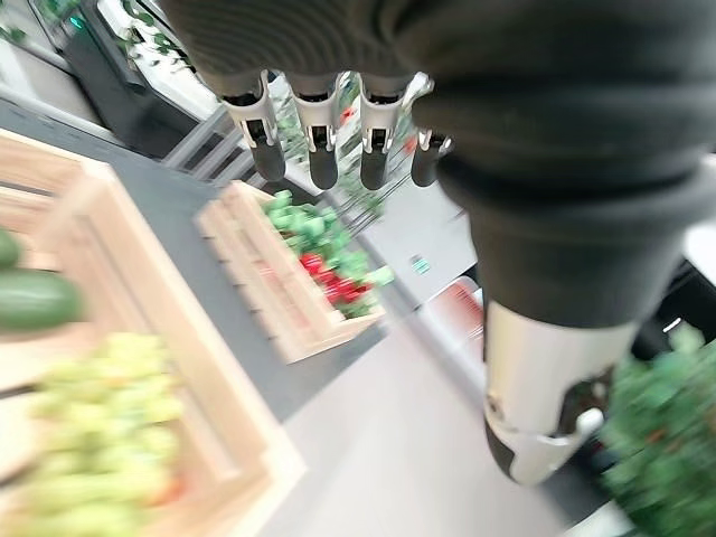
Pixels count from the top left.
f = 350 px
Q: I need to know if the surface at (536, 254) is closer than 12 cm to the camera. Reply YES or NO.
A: YES
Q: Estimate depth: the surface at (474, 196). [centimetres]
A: Somewhere near 6.2 cm.
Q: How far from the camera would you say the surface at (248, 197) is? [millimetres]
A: Roughly 661 mm from the viewpoint.
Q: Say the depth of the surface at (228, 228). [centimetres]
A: It's about 66.6 cm away.
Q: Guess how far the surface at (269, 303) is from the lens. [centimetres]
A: Roughly 63.1 cm from the viewpoint.
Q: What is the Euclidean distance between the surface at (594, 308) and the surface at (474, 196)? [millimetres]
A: Close to 31 mm.
